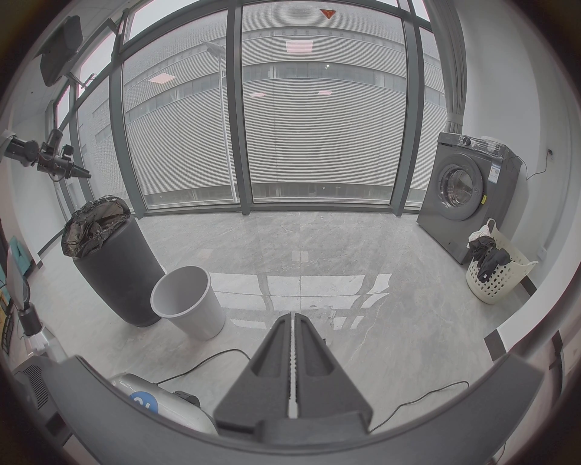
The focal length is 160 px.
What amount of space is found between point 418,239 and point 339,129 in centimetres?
109.9

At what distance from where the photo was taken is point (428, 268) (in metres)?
0.765

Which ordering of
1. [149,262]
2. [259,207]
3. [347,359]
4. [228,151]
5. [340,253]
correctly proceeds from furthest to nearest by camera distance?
[259,207] → [228,151] → [340,253] → [149,262] → [347,359]

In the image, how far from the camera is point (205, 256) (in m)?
0.945

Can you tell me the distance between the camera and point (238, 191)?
52.05 inches

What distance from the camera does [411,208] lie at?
137.1cm

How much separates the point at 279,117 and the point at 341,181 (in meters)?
0.782

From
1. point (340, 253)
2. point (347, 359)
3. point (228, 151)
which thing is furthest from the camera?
point (228, 151)

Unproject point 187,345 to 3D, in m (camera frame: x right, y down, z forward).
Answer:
(-0.419, 0.457, 0.478)

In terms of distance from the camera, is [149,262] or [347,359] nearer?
[347,359]

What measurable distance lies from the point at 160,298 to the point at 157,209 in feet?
5.492

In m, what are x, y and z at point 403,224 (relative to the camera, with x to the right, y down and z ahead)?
(1.029, -0.081, 1.225)

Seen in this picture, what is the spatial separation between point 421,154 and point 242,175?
1.644 meters

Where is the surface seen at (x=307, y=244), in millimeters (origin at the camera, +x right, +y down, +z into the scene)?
(112, 76, 1022)

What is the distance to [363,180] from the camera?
4.434 feet

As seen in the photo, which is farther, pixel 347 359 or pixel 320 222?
pixel 320 222

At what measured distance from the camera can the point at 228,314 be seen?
0.619 metres

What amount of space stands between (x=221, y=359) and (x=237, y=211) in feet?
4.143

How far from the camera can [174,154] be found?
4.024ft

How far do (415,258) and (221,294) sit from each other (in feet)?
3.870

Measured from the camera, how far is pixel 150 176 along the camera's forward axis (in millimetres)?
1342

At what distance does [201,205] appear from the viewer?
1.520 meters

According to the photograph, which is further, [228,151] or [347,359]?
[228,151]
